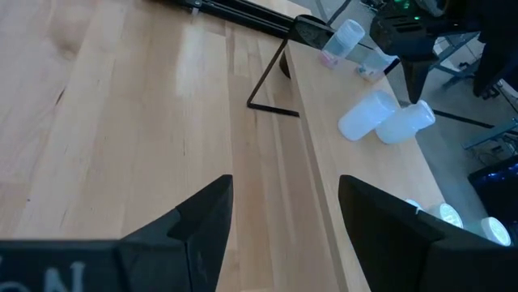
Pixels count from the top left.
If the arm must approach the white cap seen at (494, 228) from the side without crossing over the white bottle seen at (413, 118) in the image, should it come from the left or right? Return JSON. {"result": "right"}
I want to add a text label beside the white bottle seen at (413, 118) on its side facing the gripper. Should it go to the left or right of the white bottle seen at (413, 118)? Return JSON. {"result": "left"}
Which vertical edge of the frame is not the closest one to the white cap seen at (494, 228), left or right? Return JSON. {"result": "left"}
